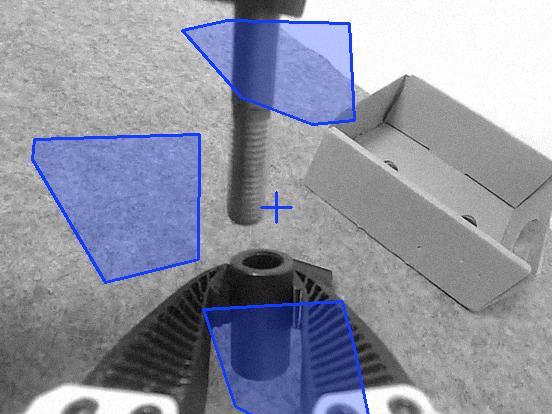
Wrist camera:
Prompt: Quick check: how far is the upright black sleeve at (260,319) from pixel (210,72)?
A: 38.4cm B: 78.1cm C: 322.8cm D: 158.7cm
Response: A: 38.4cm

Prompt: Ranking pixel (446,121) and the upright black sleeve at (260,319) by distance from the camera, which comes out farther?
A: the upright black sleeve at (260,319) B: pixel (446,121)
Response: B: pixel (446,121)

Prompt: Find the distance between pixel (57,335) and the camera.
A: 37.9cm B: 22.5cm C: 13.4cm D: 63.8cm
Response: B: 22.5cm

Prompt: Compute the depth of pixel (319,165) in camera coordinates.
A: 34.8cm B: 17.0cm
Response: A: 34.8cm

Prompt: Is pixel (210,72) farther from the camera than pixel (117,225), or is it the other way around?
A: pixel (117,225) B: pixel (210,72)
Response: B: pixel (210,72)

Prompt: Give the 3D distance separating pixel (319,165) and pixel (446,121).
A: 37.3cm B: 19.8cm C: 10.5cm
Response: B: 19.8cm

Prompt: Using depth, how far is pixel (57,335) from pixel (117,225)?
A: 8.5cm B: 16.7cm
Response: A: 8.5cm

